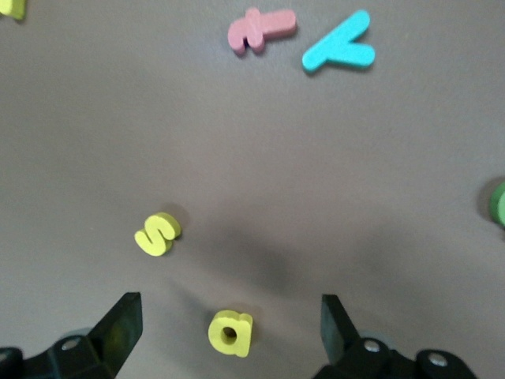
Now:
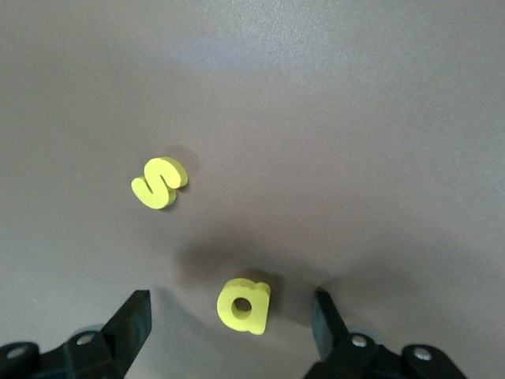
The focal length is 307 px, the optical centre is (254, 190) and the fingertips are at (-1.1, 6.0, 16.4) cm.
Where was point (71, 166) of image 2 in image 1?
[84, 221]
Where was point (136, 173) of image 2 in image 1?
[138, 227]
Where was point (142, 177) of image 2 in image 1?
[143, 230]
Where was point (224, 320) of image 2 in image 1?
[214, 346]
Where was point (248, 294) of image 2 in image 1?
[233, 324]
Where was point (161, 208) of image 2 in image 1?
[160, 255]
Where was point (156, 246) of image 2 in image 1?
[156, 284]
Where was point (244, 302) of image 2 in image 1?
[230, 331]
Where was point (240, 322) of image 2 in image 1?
[228, 347]
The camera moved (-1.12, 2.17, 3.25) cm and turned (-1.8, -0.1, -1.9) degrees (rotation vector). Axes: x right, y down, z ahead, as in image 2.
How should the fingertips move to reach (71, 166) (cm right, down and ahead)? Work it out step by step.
Match in image 1: (84, 221)
Lens distortion: small
Corrected for the turn = (84, 221) rotated by (1.8, 0.1, 1.9) degrees = (84, 206)
Parallax in y = 206 − 166 = 40 px
Pixels from centre = 206 − 190 = 16 px
Depth = (focal length × move down − pixels from centre × move ahead) ÷ parallax = (307 × 2.17 − 16 × 3.25) ÷ 40 = (666.19 − 52) ÷ 40 = 614.19 ÷ 40 = 15.4 cm
Right of the camera = (x − centre x) × depth ÷ focal length = (71 − 254) × 15.4 ÷ 307 = -9.2 cm
Down from the camera = (y − centre y) × depth ÷ focal length = (166 − 190) × 15.4 ÷ 307 = -1.2 cm
From the fingertips = (right, down, depth) − fingertips = (-9.2, -1.2, 15.4) − (-1.1, 6.0, 16.4) = (-8.1, -7.2, -1.0) cm
Would closing now pinch that exact spot? no
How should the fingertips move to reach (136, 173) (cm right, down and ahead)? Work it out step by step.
Match in image 1: (138, 227)
Lens distortion: small
Corrected for the turn = (138, 227) rotated by (1.8, 0.1, 1.9) degrees = (138, 213)
Parallax in y = 213 − 173 = 40 px
Pixels from centre = 213 − 190 = 23 px
Depth = (focal length × move down − pixels from centre × move ahead) ÷ parallax = (307 × 2.17 − 23 × 3.25) ÷ 40 = (666.19 − 74.75) ÷ 40 = 591.44 ÷ 40 = 14.8 cm
Right of the camera = (x − centre x) × depth ÷ focal length = (136 − 254) × 14.8 ÷ 307 = -5.7 cm
Down from the camera = (y − centre y) × depth ÷ focal length = (173 − 190) × 14.8 ÷ 307 = -0.8 cm
From the fingertips = (right, down, depth) − fingertips = (-5.7, -0.8, 14.8) − (-1.1, 6.0, 16.4) = (-4.6, -6.8, -1.6) cm
Would closing now pinch that exact spot? no
